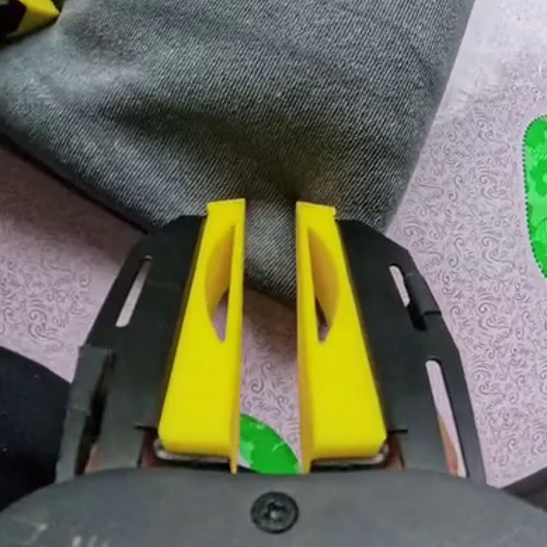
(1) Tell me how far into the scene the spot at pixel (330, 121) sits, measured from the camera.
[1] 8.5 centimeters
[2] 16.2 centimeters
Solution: [2]
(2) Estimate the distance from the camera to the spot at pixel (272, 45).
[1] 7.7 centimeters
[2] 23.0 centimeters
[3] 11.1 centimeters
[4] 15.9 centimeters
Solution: [4]
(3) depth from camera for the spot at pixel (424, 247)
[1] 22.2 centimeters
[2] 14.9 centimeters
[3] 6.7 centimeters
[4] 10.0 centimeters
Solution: [1]
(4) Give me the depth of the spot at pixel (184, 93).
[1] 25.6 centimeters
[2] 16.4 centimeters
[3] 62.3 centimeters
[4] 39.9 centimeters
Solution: [2]
